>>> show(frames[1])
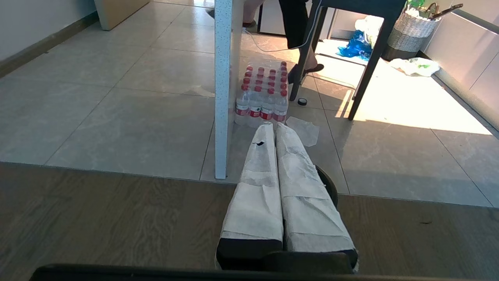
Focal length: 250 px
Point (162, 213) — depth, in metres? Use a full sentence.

From where the picture was taken, point (162, 213) is about 0.89m away.

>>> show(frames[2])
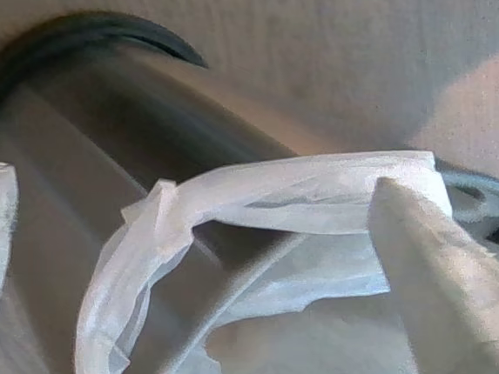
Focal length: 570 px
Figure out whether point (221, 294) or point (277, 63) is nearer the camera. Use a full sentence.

Of point (277, 63) and point (221, 294), the one in front from the camera's view is point (221, 294).

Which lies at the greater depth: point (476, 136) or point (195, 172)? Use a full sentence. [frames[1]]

Given point (476, 136) and point (195, 172), the farther one from the lens is point (476, 136).

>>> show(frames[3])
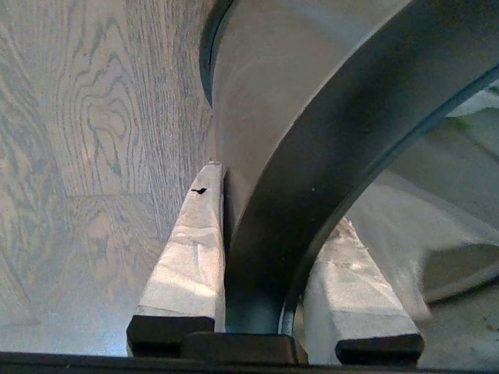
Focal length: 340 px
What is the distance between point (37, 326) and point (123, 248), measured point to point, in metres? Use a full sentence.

The Euclidean distance from point (37, 326) to point (123, 248) measures 0.29m.

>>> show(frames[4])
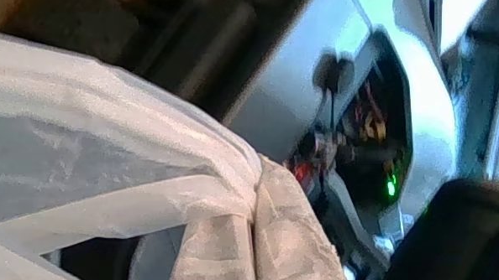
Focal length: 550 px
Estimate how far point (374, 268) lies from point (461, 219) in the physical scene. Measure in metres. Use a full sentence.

distance from point (461, 219) to point (374, 268) is roughly 0.28m

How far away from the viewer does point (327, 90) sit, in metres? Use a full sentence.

Along the camera's viewing axis, point (327, 90) is 0.41m out.

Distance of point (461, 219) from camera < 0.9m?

yes

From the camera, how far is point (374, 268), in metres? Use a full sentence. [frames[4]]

From the lens, point (374, 268) is about 0.69m away.

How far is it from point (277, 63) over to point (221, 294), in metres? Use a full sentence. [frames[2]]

The direct distance between point (277, 63) and point (221, 294) works out to 0.40m.

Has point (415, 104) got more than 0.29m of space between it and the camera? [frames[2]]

yes

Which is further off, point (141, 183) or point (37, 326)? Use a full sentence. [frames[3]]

Checking point (141, 183) against point (37, 326), the farther from the camera turns out to be point (37, 326).

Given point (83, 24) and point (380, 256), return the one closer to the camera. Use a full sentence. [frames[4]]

Looking at point (83, 24) and point (380, 256), the camera sits closer to point (83, 24).

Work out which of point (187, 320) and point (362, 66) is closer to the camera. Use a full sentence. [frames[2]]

Of point (187, 320) and point (362, 66), the lower depth value goes to point (187, 320).

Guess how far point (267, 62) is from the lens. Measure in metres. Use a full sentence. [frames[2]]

From the lens, point (267, 62) is about 0.53m away.

